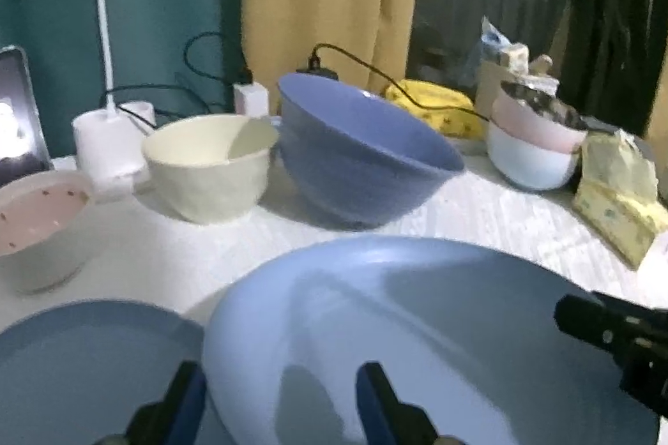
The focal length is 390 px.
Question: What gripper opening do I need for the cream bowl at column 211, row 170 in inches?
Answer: Probably around 4 in.

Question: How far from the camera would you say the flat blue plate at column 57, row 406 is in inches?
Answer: 8 in, roughly.

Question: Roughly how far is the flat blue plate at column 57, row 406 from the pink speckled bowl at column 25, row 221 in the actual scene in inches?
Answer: Close to 8 in.

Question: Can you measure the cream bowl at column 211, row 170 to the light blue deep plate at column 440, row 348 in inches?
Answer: It comes to 8 in.

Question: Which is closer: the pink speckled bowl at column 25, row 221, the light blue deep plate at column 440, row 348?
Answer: The light blue deep plate, by the look of it.

